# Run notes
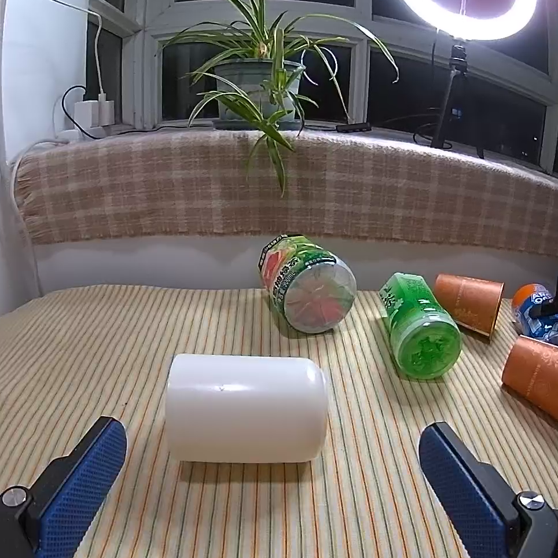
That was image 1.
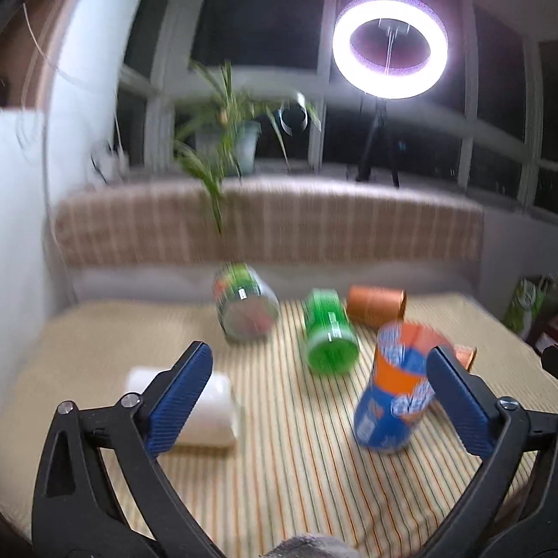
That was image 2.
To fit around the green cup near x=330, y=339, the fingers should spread 0.06 m.
